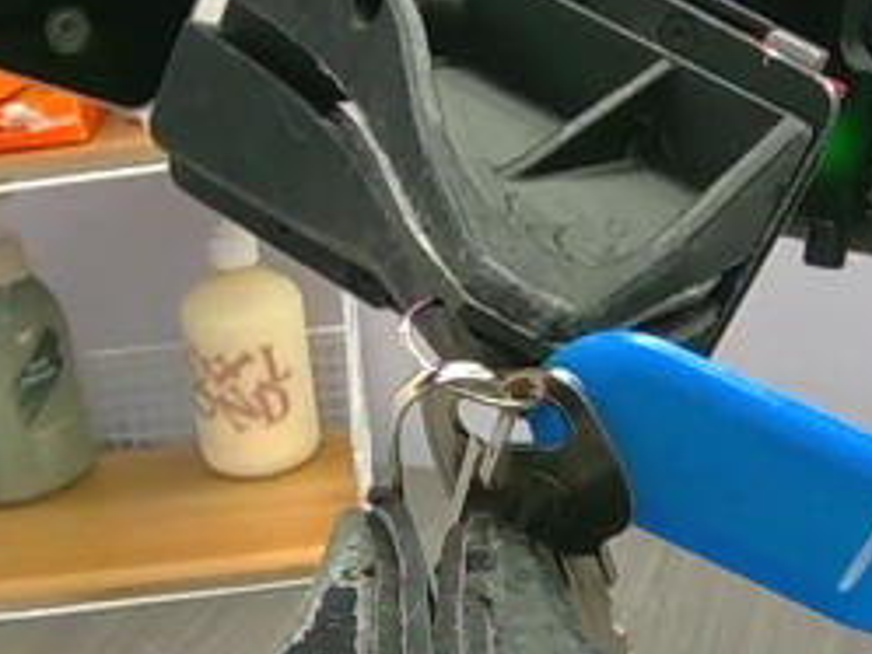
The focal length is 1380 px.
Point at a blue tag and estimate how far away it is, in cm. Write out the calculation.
Location: (800, 501)
Endpoints: (730, 568), (806, 406)
Size in the image = sqrt((806 - 730)^2 + (568 - 406)^2) = 179 px
Physical size: about 1.9 cm
Distance = focal length * physical size / size in the image = 1380 * 1.9 / 179 = 14.6 cm
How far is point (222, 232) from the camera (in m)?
0.859
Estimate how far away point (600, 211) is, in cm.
17.6
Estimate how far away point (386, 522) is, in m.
0.137
